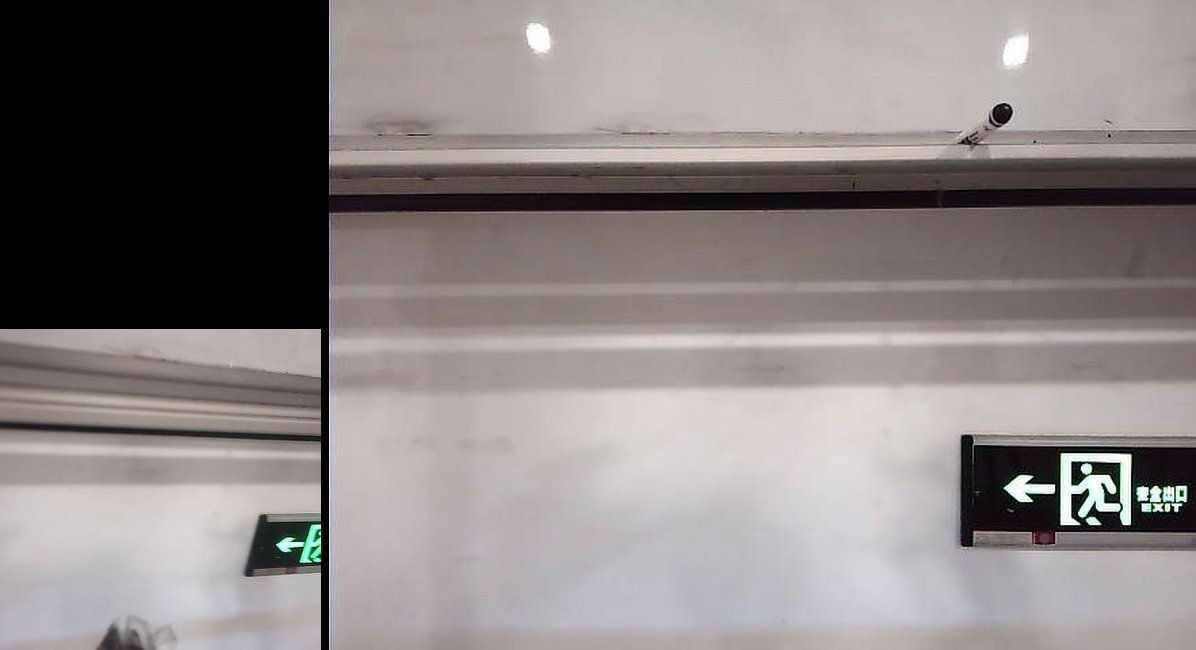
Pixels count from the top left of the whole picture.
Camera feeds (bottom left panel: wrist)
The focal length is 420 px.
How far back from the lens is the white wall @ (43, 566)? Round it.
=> 80 cm
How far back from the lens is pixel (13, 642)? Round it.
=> 86 cm
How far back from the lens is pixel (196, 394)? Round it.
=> 42 cm
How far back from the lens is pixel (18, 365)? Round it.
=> 36 cm
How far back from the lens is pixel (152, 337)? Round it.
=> 39 cm
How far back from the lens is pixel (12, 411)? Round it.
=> 35 cm
